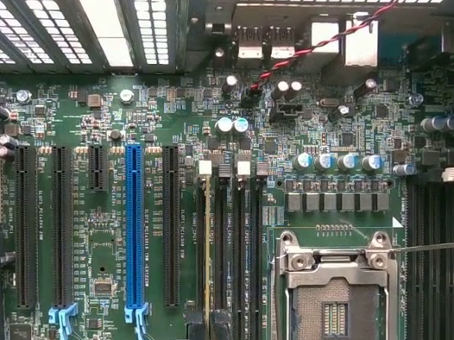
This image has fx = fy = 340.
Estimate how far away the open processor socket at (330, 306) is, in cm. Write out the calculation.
Physical span ≈ 6.9 cm
Endpoints: (281, 308), (397, 304)
Span in the image = sqrt((397 - 281)^2 + (308 - 304)^2) = 116 px
Depth = focal length * physical span / span in the image = 340 * 6.9 / 116 = 20.2 cm
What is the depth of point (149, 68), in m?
0.190
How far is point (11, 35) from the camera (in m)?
0.151
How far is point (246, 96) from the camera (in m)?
0.186
